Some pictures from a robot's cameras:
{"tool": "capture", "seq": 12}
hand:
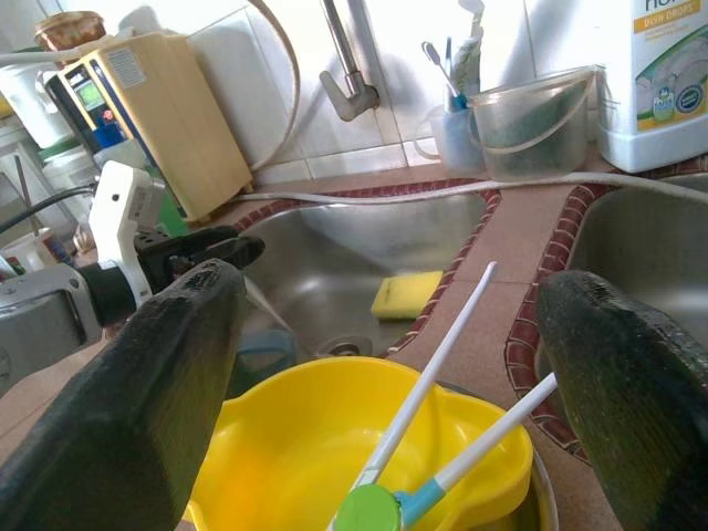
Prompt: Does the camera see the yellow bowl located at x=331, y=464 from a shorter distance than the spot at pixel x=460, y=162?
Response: yep

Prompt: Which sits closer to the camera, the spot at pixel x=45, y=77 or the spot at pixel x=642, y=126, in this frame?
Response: It's the spot at pixel x=642, y=126.

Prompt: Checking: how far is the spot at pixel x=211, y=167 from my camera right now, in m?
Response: Close to 0.733 m.

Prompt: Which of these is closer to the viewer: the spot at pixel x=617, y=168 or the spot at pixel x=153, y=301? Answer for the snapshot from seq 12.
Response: It looks like the spot at pixel x=153, y=301 is nearer.

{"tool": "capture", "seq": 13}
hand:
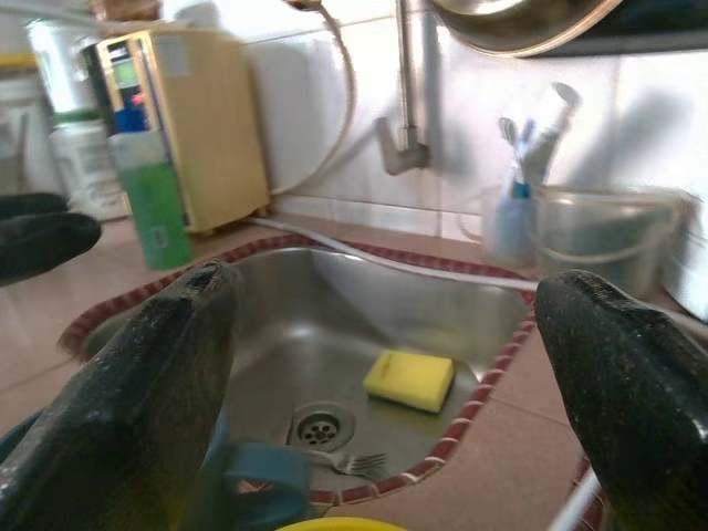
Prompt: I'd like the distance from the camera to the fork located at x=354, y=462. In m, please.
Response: Maybe 0.465 m.

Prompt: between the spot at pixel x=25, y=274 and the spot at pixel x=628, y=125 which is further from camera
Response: the spot at pixel x=628, y=125

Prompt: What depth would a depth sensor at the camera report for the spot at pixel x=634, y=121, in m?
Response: 0.426 m, roughly.

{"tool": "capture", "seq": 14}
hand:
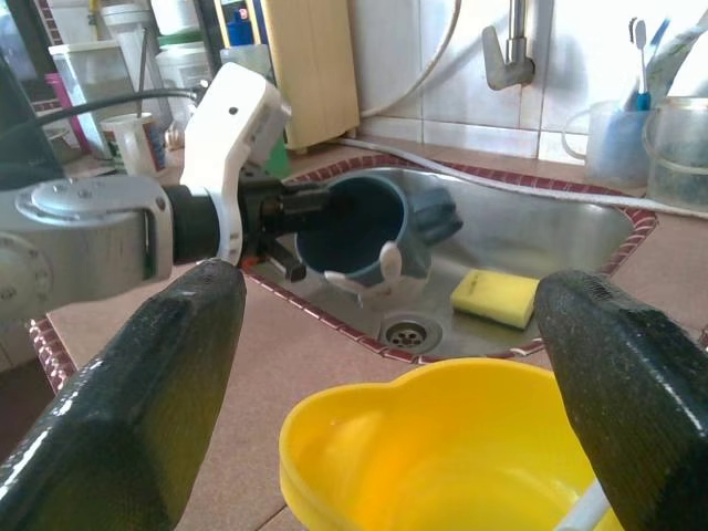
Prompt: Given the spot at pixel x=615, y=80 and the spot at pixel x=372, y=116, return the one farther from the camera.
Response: My answer is the spot at pixel x=372, y=116.

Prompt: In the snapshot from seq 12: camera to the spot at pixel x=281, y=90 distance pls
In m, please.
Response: It's about 0.697 m away.

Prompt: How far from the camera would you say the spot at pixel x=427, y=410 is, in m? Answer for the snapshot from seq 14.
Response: Approximately 0.167 m.

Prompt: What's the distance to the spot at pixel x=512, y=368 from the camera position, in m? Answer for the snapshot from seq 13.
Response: Close to 0.328 m.

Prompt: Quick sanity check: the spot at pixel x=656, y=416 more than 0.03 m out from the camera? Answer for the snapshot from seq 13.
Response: yep

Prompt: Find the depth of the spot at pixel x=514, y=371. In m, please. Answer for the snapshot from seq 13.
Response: It's roughly 0.325 m from the lens.

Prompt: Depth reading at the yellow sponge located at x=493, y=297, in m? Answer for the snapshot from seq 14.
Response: That's 0.550 m.

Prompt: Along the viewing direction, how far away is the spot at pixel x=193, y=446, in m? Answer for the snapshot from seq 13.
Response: 0.072 m from the camera.

